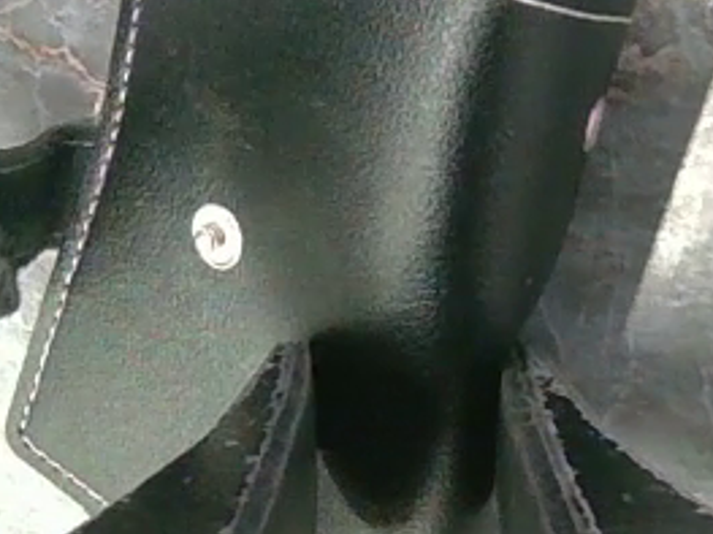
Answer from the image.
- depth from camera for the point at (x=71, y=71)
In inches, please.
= 7.5
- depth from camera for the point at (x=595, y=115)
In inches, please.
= 5.2
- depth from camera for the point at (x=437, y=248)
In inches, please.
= 5.2
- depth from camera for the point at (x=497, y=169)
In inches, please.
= 5.0
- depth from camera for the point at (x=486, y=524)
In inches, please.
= 5.9
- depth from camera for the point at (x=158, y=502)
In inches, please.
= 3.7
